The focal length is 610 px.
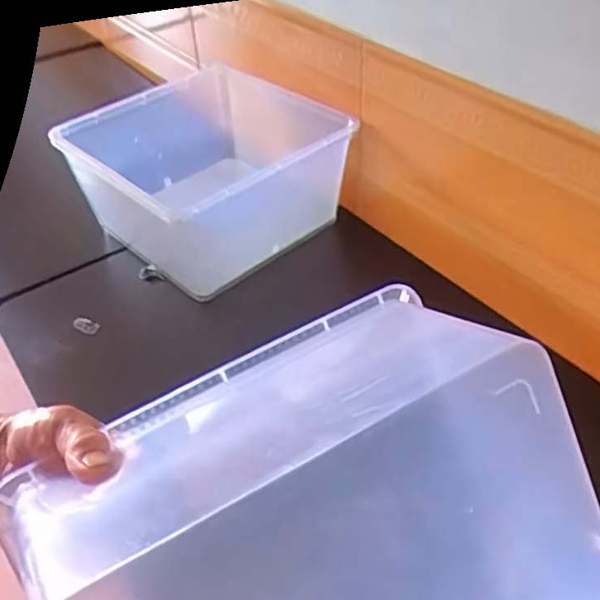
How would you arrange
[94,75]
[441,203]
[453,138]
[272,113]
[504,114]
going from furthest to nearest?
[94,75] → [272,113] → [441,203] → [453,138] → [504,114]

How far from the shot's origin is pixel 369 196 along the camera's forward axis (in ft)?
2.554

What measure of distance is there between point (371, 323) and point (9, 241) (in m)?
0.585

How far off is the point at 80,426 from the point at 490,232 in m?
0.468

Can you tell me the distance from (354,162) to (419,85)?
172 millimetres

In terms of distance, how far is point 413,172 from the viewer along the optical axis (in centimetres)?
69.6

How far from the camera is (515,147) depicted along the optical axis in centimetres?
56.6

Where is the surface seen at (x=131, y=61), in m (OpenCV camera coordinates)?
(-0.326, -0.462, 1.188)

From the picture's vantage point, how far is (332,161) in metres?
0.741

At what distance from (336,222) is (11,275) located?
1.433 ft

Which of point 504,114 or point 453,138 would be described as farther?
point 453,138

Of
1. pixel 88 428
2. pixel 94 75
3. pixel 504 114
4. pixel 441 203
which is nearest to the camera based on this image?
pixel 88 428

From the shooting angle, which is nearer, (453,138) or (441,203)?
(453,138)

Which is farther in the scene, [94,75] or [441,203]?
[94,75]

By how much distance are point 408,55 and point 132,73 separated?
796mm

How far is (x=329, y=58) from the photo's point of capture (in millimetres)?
707

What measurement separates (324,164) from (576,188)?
0.287 metres

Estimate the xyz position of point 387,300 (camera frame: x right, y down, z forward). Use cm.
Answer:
(6.1, 0.1, 42.1)

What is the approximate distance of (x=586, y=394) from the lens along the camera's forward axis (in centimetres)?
64.5

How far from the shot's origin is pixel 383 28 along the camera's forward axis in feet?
2.045

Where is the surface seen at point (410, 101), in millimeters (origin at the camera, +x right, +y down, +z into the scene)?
(114, -204, 627)

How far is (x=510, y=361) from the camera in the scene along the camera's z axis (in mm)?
294

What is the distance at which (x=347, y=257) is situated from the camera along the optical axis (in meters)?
0.854
